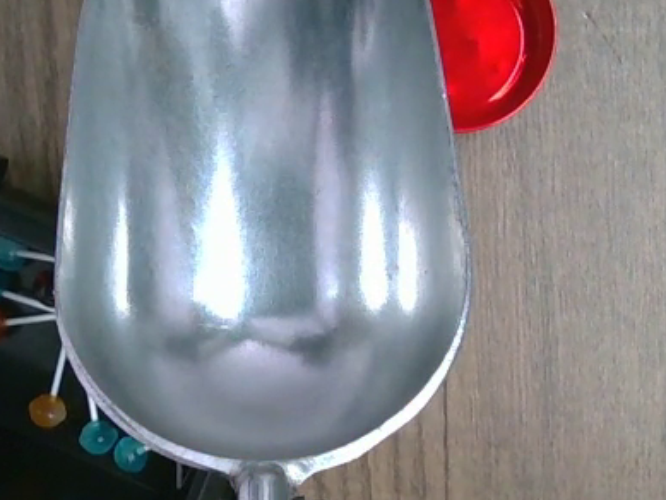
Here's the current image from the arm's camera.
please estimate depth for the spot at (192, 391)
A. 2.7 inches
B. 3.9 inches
B.
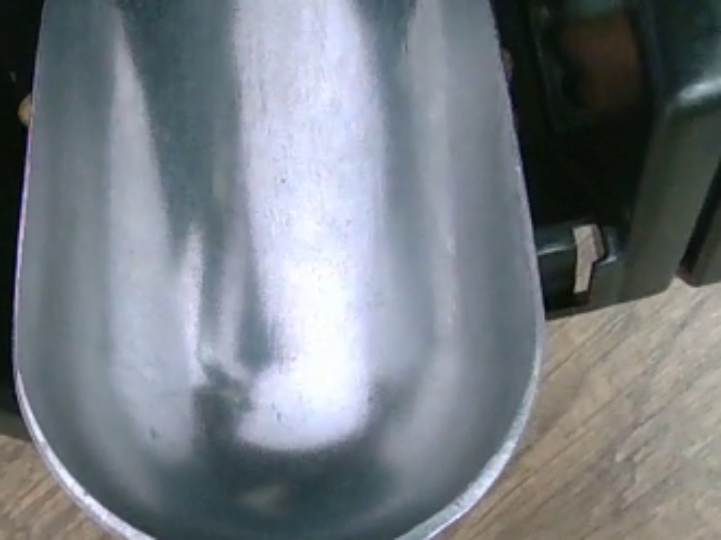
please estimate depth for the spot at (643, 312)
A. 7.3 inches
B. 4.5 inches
A.
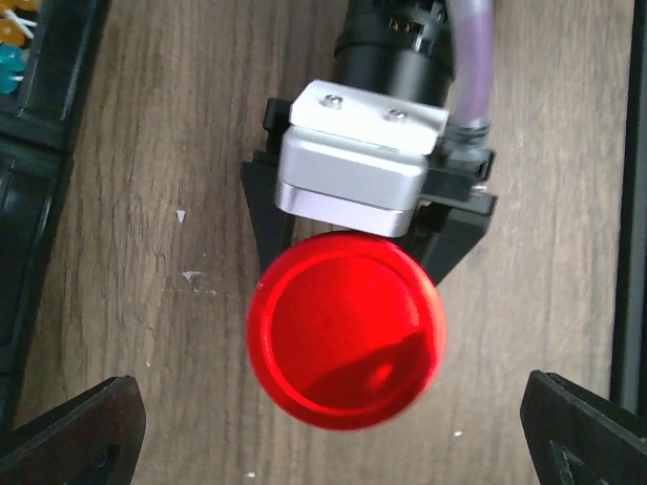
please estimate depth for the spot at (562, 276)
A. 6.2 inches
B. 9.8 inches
B.
